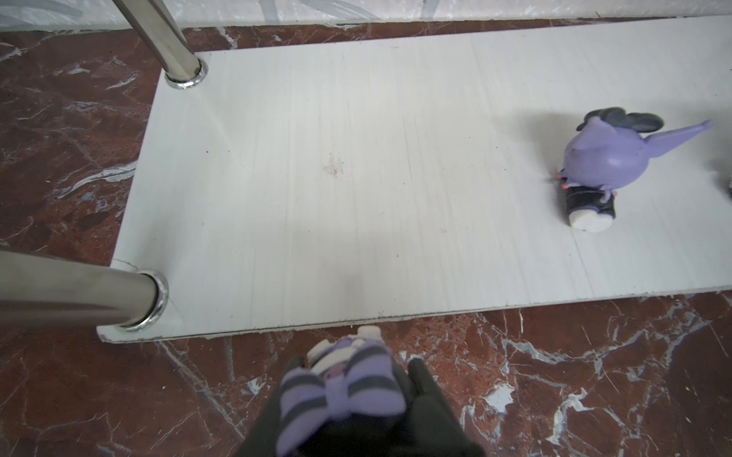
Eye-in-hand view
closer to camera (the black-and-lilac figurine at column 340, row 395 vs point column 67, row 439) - The black-and-lilac figurine at column 340, row 395.
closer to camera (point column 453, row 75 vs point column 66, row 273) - Point column 66, row 273.
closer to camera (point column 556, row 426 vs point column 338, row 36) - Point column 556, row 426.
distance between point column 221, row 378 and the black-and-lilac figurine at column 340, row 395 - 17.2 cm.
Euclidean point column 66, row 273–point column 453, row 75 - 24.1 cm.
